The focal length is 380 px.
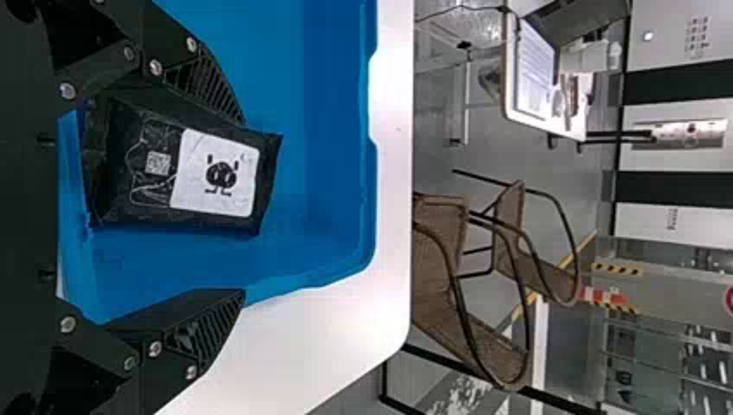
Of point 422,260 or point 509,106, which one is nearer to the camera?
point 509,106

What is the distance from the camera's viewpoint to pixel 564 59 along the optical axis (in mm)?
1355

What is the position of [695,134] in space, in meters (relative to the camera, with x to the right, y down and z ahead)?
(5.806, -1.291, 6.661)

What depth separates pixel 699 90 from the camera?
6624mm

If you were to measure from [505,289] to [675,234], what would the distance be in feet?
17.716

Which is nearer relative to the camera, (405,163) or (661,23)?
(405,163)

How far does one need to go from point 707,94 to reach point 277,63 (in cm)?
881.2

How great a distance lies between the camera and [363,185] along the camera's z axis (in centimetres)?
34.8

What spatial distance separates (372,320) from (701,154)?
27.634 ft

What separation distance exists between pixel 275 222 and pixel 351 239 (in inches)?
2.93

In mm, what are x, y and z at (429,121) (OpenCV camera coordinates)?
(318, -462, 2061)

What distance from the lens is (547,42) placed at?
1.203 m

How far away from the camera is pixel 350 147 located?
351mm

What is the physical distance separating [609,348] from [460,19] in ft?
19.714

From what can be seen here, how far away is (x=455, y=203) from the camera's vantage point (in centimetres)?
136.0

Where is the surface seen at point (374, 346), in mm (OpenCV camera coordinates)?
(4, 192, 511)

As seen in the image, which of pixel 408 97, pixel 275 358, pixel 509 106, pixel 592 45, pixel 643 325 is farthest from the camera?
pixel 643 325

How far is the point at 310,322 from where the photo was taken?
16.26 inches

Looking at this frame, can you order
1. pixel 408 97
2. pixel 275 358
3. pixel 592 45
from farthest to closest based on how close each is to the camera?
pixel 592 45, pixel 408 97, pixel 275 358

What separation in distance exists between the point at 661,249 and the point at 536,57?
7406 millimetres

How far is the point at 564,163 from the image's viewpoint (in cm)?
462.3

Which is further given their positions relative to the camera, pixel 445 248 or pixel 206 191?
pixel 445 248

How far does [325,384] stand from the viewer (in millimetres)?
442
